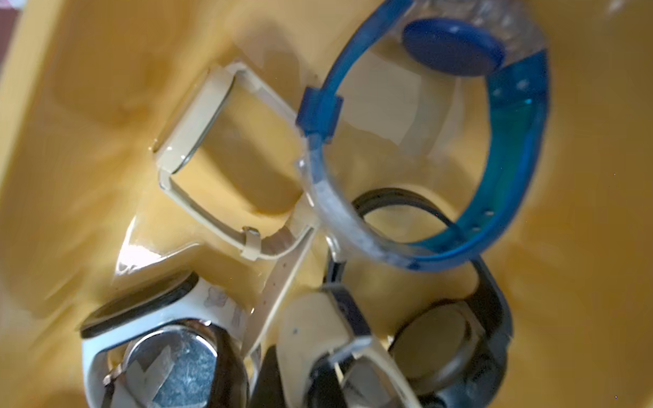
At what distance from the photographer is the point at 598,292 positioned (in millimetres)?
120

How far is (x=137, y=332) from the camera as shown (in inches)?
5.04

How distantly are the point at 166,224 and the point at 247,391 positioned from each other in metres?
0.062

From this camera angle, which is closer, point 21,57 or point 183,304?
point 21,57

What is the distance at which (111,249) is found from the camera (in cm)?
13.2

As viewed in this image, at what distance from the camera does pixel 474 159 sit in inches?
5.60

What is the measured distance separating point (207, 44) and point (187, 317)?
0.088 meters

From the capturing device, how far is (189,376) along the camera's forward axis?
0.135 metres

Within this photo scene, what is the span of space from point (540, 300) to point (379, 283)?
56 millimetres

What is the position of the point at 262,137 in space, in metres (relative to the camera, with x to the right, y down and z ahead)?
(-0.024, -0.023, 0.129)

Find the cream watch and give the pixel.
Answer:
(306, 346)

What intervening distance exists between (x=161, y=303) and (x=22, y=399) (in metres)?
0.060

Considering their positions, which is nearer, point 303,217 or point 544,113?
point 544,113

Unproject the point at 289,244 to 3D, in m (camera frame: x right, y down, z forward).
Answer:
(-0.014, 0.012, 0.128)

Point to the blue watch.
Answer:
(521, 157)

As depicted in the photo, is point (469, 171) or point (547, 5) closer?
point (547, 5)

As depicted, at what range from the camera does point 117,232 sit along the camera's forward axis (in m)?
0.130

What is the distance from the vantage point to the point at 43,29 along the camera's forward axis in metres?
0.057

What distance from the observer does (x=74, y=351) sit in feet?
0.474
